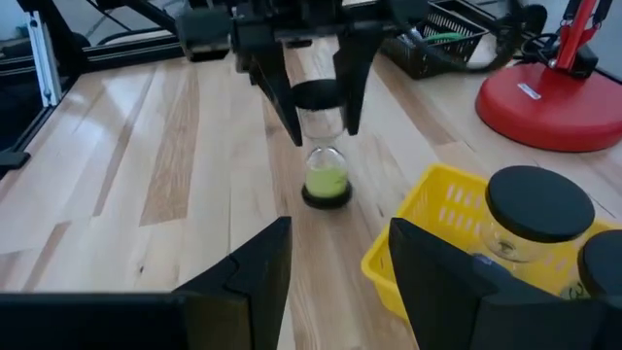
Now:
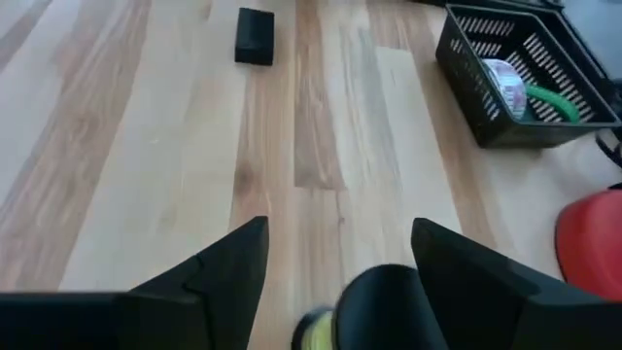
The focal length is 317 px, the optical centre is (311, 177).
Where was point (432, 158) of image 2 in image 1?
[383, 93]
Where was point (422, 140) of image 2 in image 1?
[374, 87]
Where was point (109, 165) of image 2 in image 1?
[198, 141]
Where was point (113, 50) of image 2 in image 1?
[184, 99]
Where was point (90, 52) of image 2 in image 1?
[173, 103]
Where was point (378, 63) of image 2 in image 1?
hidden
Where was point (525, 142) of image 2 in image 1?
[440, 65]
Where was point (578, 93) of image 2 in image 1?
[461, 26]
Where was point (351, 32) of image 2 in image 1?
[318, 53]
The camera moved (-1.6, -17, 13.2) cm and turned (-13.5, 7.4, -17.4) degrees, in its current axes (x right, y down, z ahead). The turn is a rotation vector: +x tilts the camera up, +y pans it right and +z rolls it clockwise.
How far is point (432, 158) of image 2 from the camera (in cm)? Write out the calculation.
In image 1: (383, 93)
Lens distortion: small
Corrected for the turn = (383, 93) rotated by (13.5, -7.4, 17.4) degrees = (380, 33)
Parallax in y = 33 − 158 = -125 px
Pixels from centre = 33 − 177 = -144 px
Depth = (focal length × move down − pixels from centre × move ahead) / parallax = (317 × (-17) − (-144) × 13.2) / (-125) = (-5389 − (-1900.8)) / (-125) = -3488.2 / (-125) = 27.9 cm
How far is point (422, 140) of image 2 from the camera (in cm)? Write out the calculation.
In image 1: (374, 87)
Lens distortion: small
Corrected for the turn = (374, 87) rotated by (13.5, -7.4, 17.4) degrees = (374, 23)
Parallax in y = 23 − 140 = -117 px
Pixels from centre = 23 − 177 = -154 px
Depth = (focal length × move down − pixels from centre × move ahead) / parallax = (317 × (-17) − (-154) × 13.2) / (-117) = (-5389 − (-2032.8)) / (-117) = -3356.2 / (-117) = 28.7 cm
